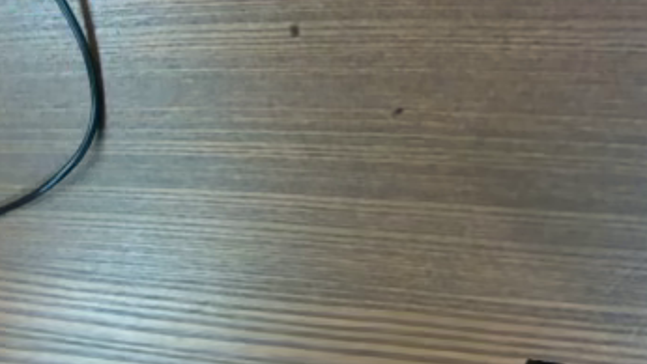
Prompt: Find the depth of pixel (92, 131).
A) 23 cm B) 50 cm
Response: A)

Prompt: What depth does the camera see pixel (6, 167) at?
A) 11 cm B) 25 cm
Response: B)

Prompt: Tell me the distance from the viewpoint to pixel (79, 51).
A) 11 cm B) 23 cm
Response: B)

